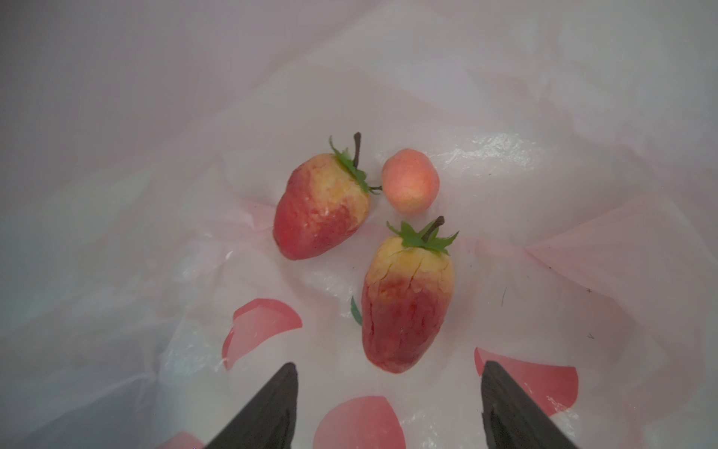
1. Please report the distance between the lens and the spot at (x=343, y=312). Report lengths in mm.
174 mm
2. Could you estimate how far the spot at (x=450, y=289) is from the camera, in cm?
14.0 cm
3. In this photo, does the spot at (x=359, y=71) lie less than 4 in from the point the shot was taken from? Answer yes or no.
no
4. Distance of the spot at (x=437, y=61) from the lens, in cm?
21.2 cm
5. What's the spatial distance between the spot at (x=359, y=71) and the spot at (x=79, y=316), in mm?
311 mm
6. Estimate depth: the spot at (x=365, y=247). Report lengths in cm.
18.1 cm
